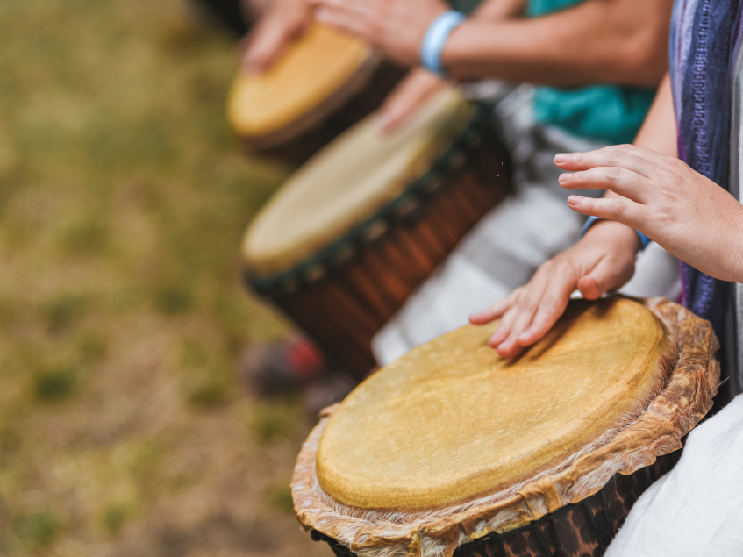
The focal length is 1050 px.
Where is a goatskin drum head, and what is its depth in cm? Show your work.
Pixel: (490, 409)
Endpoints: (318, 476), (671, 339)
Span in the image = √((671 − 318)² + (476 − 339)²) = 379 px
Actual span ≈ 32.0 cm
Depth = focal length × actual span ÷ span in the image = 1050 × 32.0 ÷ 379 = 88.7 cm
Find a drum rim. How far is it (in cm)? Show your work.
Pixel: (539, 492)
Endpoints: (305, 528), (718, 377)
Span in the image = √((718 − 305)² + (528 − 377)²) = 440 px
Actual span ≈ 34.9 cm
Depth = focal length × actual span ÷ span in the image = 1050 × 34.9 ÷ 440 = 83.3 cm
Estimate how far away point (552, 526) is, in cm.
82.8
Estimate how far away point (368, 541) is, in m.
0.83
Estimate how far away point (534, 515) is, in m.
0.81
